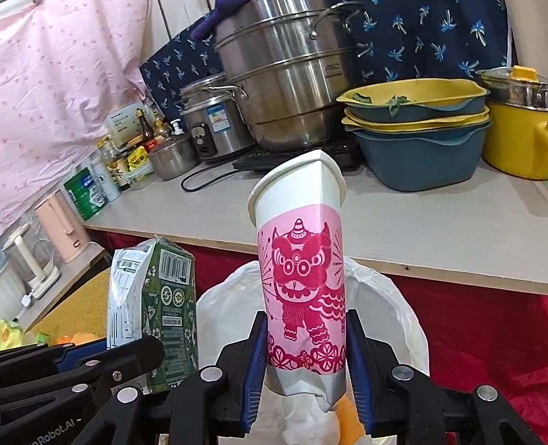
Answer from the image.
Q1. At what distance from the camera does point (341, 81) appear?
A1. 47 centimeters

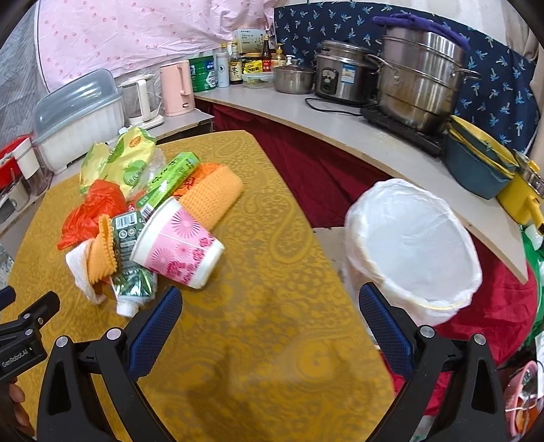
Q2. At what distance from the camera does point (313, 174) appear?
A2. 71 centimeters

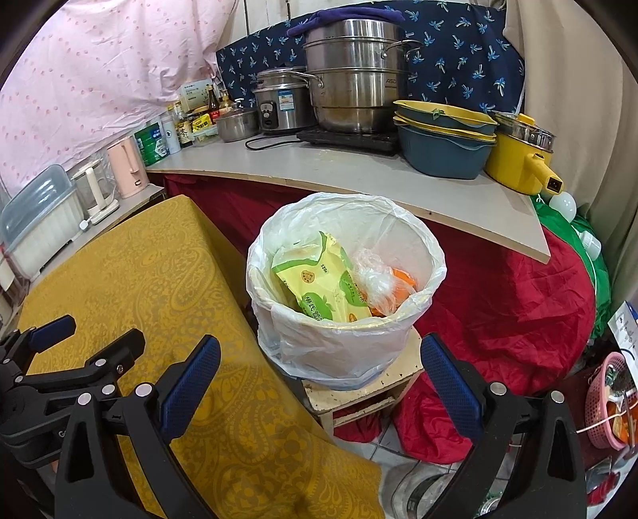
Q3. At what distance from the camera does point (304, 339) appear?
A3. 25 centimeters

